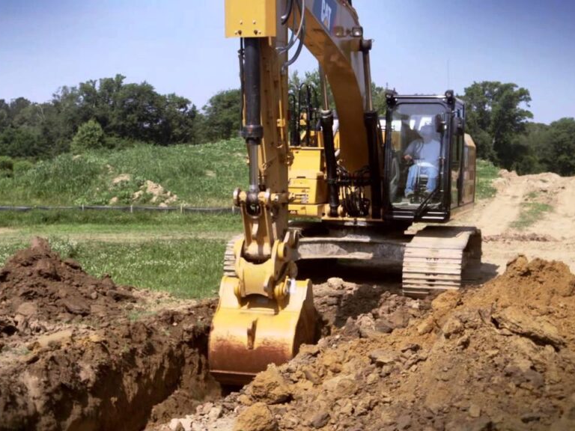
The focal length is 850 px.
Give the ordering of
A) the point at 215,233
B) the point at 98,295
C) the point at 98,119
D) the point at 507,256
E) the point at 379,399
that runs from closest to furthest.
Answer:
the point at 379,399, the point at 98,295, the point at 507,256, the point at 215,233, the point at 98,119

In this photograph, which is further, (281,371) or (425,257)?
(425,257)

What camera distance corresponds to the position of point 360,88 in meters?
10.9

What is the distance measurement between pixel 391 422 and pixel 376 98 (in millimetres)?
25497

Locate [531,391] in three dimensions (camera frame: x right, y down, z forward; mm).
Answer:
(1617, 1171, 5743)

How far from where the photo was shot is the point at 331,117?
1138 cm

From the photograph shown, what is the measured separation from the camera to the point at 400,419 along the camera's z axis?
223 inches

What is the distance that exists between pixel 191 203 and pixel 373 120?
1920 cm

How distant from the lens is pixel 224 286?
8216 millimetres

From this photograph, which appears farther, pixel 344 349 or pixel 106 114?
pixel 106 114

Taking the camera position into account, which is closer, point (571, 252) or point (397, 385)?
point (397, 385)

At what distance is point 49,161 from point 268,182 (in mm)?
31311

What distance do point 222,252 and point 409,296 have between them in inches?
230

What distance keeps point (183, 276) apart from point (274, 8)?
6.16 m

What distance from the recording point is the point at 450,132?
1139 centimetres

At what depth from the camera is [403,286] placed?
10.7 metres

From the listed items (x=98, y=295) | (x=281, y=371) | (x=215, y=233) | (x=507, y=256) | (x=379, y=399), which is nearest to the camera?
(x=379, y=399)

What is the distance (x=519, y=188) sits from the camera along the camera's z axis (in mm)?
37858

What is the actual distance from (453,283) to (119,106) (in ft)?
231

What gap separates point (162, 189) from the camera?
3183 centimetres

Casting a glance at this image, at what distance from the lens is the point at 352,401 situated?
6240 millimetres

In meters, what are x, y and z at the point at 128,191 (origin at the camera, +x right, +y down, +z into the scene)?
(-5.97, -0.89, 31.84)

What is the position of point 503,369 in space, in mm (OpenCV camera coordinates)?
(1501, 1071, 6008)
